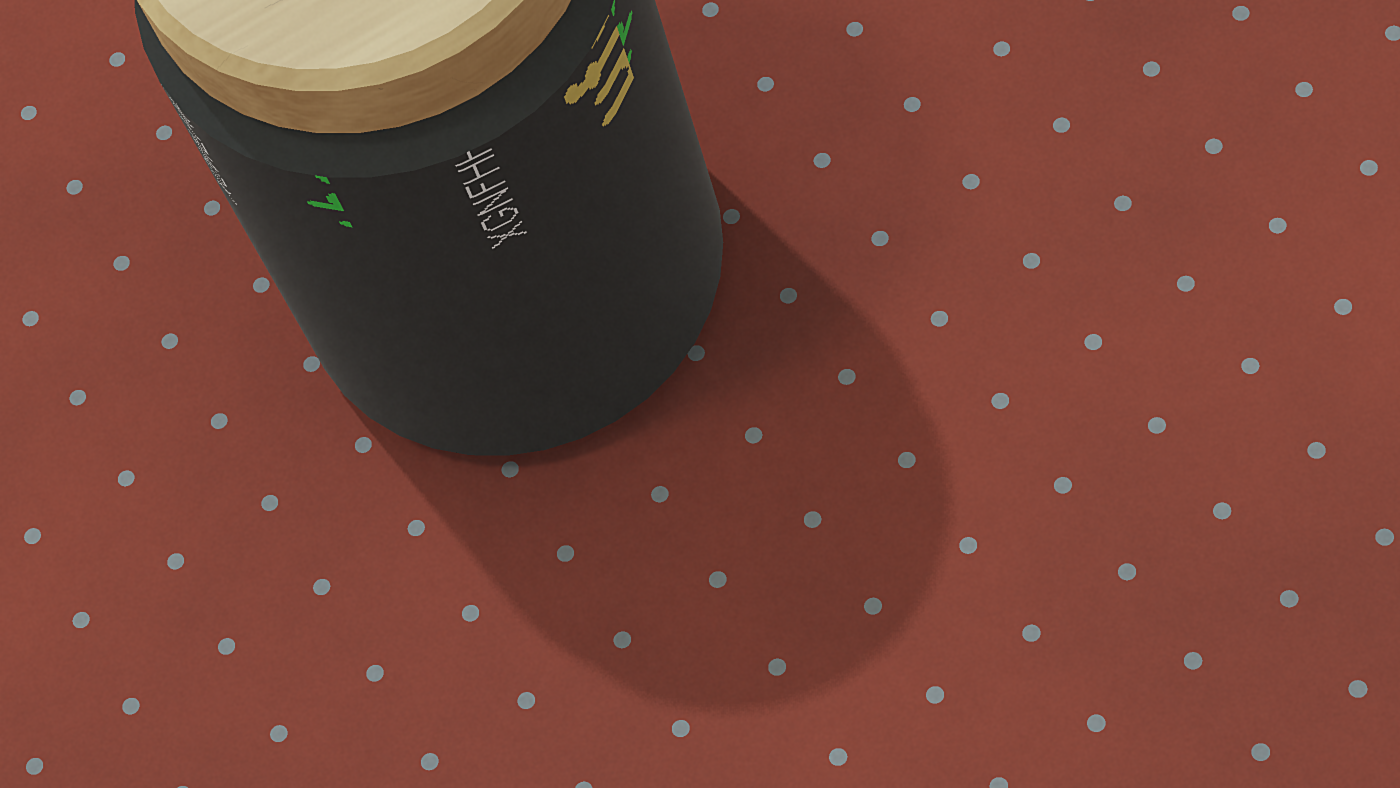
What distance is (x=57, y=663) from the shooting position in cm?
55.0

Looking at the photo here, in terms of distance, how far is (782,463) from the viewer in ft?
1.79

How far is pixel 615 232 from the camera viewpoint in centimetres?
50.4

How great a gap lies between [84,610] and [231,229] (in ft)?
0.22

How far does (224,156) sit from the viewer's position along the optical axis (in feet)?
1.56

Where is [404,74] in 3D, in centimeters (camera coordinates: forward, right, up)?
(44.9, -3.6, 3.9)

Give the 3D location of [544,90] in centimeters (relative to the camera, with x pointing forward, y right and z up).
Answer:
(46.6, -2.0, 3.9)

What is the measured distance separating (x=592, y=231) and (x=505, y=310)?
1.7cm

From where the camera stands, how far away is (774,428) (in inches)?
21.59

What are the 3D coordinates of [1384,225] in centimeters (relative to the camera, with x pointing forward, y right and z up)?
(54.7, 10.3, 2.5)

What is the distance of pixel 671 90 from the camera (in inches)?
20.05

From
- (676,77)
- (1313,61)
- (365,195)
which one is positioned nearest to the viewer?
(365,195)

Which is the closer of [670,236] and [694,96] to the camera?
[670,236]

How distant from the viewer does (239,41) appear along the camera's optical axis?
45.3cm

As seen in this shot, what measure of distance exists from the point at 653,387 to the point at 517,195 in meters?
0.07

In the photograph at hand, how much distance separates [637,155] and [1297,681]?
0.12 meters

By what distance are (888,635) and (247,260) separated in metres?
0.12

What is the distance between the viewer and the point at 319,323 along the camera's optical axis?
52.1 cm

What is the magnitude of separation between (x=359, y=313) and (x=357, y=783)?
0.07 meters

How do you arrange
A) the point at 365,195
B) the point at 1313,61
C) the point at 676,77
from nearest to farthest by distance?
the point at 365,195
the point at 676,77
the point at 1313,61

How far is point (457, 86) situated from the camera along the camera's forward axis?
0.46 metres

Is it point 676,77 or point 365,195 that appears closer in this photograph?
point 365,195
